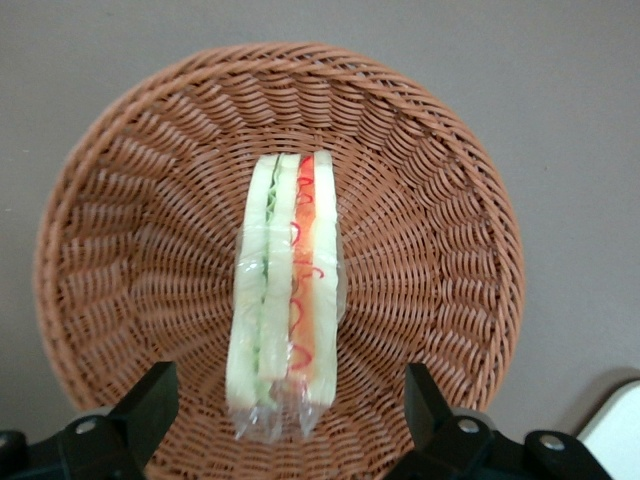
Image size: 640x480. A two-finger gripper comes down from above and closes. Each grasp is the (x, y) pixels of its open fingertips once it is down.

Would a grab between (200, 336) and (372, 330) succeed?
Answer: Yes

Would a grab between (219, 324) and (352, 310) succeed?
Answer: Yes

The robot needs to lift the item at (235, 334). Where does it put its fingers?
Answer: [[221, 309], [352, 306]]

